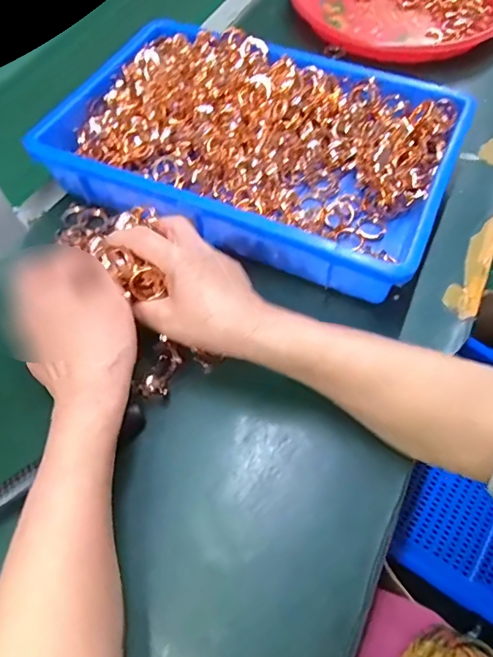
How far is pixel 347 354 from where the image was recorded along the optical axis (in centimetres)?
29.8

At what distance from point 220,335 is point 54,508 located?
141mm

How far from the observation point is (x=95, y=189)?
436mm

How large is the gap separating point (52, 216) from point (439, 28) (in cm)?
52.9

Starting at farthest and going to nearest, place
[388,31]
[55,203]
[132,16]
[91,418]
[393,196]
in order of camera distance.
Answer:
[132,16] > [388,31] > [55,203] > [393,196] > [91,418]

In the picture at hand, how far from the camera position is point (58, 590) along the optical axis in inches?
9.18

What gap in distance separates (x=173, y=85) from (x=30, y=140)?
152mm

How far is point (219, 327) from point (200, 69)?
30.6 centimetres

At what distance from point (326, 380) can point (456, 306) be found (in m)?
0.164

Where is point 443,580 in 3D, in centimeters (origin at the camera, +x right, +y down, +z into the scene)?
(28.9, 37.0, 67.4)

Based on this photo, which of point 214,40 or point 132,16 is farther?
point 132,16

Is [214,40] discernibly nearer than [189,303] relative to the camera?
No

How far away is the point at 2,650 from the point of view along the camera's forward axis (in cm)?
22.1

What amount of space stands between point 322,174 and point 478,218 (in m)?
0.156

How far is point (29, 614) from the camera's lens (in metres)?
0.228

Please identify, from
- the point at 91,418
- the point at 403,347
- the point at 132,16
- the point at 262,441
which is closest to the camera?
the point at 91,418

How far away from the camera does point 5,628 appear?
226 millimetres

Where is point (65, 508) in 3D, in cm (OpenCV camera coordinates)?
(-9.9, 9.8, 25.1)

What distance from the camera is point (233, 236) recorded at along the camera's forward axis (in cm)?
40.7

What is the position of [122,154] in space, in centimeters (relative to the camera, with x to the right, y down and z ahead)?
(-12.3, -17.3, 45.6)

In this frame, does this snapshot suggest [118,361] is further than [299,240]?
No

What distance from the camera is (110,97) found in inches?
18.24

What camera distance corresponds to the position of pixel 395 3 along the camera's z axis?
620 millimetres
